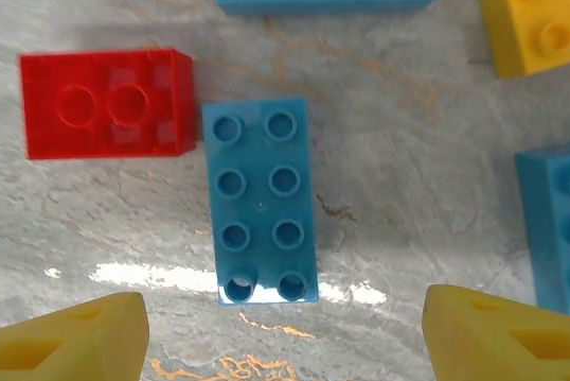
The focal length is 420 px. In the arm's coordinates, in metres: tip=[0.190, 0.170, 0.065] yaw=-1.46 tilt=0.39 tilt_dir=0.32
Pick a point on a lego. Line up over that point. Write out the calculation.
Lego: pixel (255, 140)
Where the gripper would land: (293, 260)
Gap right in the image ~ -0.011 m
Gap up in the image ~ 0.036 m
Image right, in the arm's axes = (cos(yaw), sin(yaw)) = (cos(-1.46), sin(-1.46)) = (0.111, -0.994)
Image up, in the arm's axes = (-sin(yaw), cos(yaw)) = (0.994, 0.111)
Move = gap right * image right + gap up * image up = -0.011 * (0.111, -0.994) + 0.036 * (0.994, 0.111) = (0.035, 0.015) m
Goal = tip + move = (0.190, 0.170) + (0.035, 0.015) = (0.225, 0.185) m
Length of the move = sqrt(0.035**2 + 0.015**2) = 0.038 m
Lined up before the move (within 0.02 m)? 0.038 >= 0.02, so no
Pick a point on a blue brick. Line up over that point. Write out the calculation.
Blue brick: pixel (567, 182)
Where the gripper would land: (293, 260)
Gap right in the image ~ 0.080 m
Gap up in the image ~ 0.022 m
Image right, in the arm's axes = (cos(yaw), sin(yaw)) = (cos(-1.46), sin(-1.46)) = (0.111, -0.994)
Image up, in the arm's axes = (-sin(yaw), cos(yaw)) = (0.994, 0.111)
Move = gap right * image right + gap up * image up = 0.080 * (0.111, -0.994) + 0.022 * (0.994, 0.111) = (0.031, -0.077) m
Goal = tip + move = (0.190, 0.170) + (0.031, -0.077) = (0.221, 0.093) m
Length of the move = sqrt(0.031**2 + (-0.077)**2) = 0.083 m
Lined up before the move (within 0.02 m)? 0.083 >= 0.02, so no
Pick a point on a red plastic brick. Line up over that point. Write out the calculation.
Red plastic brick: pixel (107, 103)
Where the gripper would land: (293, 260)
Gap right in the image ~ -0.055 m
Gap up in the image ~ 0.049 m
Image right, in the arm's axes = (cos(yaw), sin(yaw)) = (cos(-1.46), sin(-1.46)) = (0.111, -0.994)
Image up, in the arm's axes = (-sin(yaw), cos(yaw)) = (0.994, 0.111)
Move = gap right * image right + gap up * image up = -0.055 * (0.111, -0.994) + 0.049 * (0.994, 0.111) = (0.043, 0.060) m
Goal = tip + move = (0.190, 0.170) + (0.043, 0.060) = (0.233, 0.230) m
Length of the move = sqrt(0.043**2 + 0.060**2) = 0.074 m
Lined up before the move (within 0.02 m)? 0.074 >= 0.02, so no
